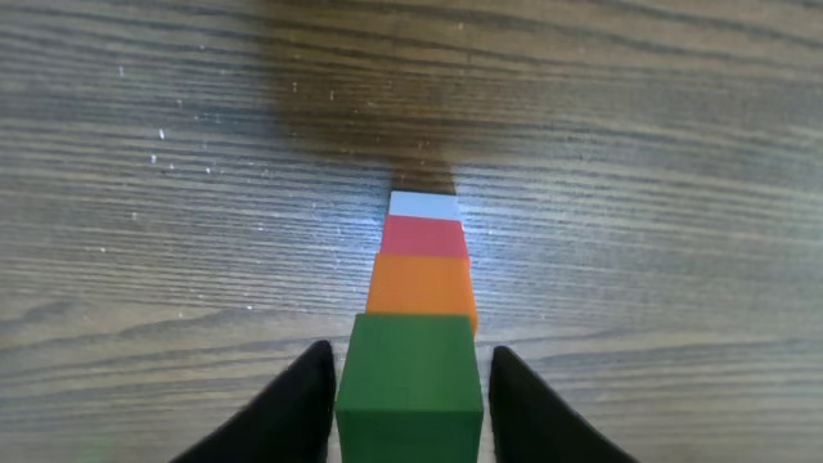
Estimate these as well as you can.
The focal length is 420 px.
Comparing the red cube at x=422, y=237 with the white cube at x=422, y=205, which one lies farther from the fingertips of the gripper?
1. the white cube
2. the red cube
-> 1. the white cube
Is the green cube at x=410, y=367 closer to the camera or farther from it than the red cube at x=422, y=237?
1. closer
2. farther
-> 1. closer
In the wrist camera's frame, what's the left/right, up/down and forward/back translation from the orange cube at x=421, y=286 to the white cube at x=422, y=205?
1. 2 millimetres to the right, 24 millimetres up and 48 millimetres forward
2. 2 millimetres to the right, 24 millimetres down and 48 millimetres forward
-> 1. 2 millimetres to the right, 24 millimetres up and 48 millimetres forward
To reach the green cube at x=410, y=367 in this image, which way should the orange cube at x=421, y=286 go vertically?
1. down
2. up
-> 1. down
